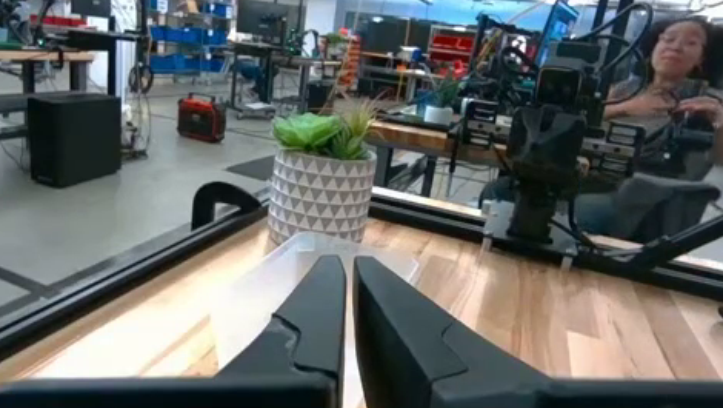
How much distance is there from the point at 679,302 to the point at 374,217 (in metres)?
0.409

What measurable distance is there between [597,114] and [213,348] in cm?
47.8

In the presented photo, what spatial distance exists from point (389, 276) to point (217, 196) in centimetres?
63.5

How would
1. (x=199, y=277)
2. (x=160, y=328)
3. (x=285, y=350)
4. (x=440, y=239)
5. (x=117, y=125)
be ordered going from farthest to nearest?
(x=117, y=125)
(x=440, y=239)
(x=199, y=277)
(x=160, y=328)
(x=285, y=350)

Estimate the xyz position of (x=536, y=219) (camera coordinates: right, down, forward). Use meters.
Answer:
(0.242, 0.021, 0.722)

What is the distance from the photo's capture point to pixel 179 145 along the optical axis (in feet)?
14.503

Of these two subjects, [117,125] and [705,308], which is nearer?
[705,308]

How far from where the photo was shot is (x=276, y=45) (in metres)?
5.313

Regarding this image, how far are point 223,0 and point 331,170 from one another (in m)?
5.476

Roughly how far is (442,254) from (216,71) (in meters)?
5.488

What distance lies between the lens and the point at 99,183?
10.608 feet

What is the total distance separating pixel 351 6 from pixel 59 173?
349.7 centimetres

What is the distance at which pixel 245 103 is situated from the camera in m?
5.567

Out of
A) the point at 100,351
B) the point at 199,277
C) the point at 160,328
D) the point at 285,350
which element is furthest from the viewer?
the point at 199,277

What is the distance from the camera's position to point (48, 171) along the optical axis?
10.023 feet

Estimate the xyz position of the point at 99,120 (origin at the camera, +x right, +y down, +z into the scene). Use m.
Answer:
(-1.799, -0.570, 3.243)

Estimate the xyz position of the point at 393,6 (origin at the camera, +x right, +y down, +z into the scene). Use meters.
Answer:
(0.320, -2.064, 5.224)

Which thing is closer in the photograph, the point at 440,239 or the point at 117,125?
the point at 440,239

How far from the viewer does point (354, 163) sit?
0.594 meters

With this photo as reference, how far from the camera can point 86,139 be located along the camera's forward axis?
3.172 metres

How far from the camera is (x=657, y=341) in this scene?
1.787ft

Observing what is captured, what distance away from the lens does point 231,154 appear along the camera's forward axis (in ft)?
14.308

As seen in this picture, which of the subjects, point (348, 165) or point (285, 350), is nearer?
point (285, 350)
